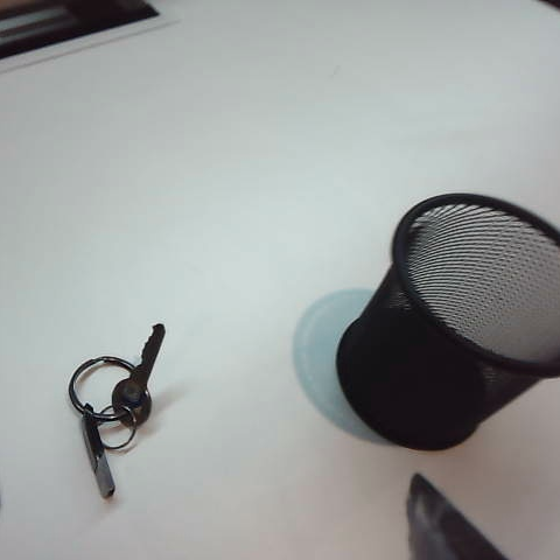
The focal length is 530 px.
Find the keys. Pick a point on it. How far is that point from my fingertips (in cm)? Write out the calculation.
Where the fingertips would meet: at (198, 493), depth ≈ 9.5 cm
Keys: at (114, 406), depth ≈ 25.5 cm
Forward = object depth - fingertip depth = 25.5 - 9.5 = 16.0 cm
Right of the fingertips ≈ -5.6 cm
Down from the fingertips ≈ 2.2 cm
Total distance = √(forward² + right² + down²) = √(16.0² + (-5.6)² + 2.2²) = 17.1 cm
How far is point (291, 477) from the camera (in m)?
0.250
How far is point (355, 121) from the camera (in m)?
0.418
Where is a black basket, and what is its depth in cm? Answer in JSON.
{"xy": [474, 321], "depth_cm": 27.7}
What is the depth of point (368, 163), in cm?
39.2
